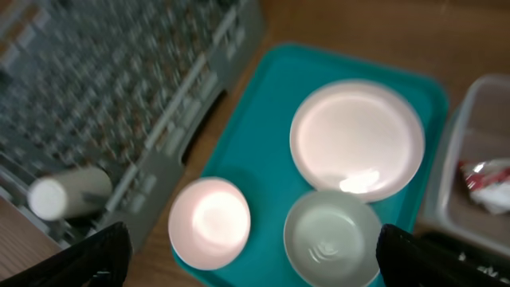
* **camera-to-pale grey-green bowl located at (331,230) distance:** 35.3 cm
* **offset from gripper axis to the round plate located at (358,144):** 15.8 cm right, 9.3 cm down
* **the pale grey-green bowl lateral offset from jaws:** 10.7 cm right
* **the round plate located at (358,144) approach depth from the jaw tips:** 28.2 cm
